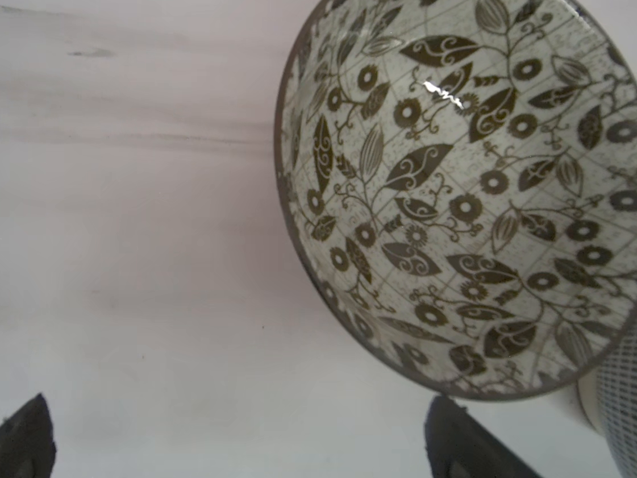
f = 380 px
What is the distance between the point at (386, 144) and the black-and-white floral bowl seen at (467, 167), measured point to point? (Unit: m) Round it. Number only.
0.03
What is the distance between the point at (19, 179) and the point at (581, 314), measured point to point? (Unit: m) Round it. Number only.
0.18
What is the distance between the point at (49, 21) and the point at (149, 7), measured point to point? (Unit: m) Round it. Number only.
0.04
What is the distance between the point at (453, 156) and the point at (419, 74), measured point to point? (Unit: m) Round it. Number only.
0.03
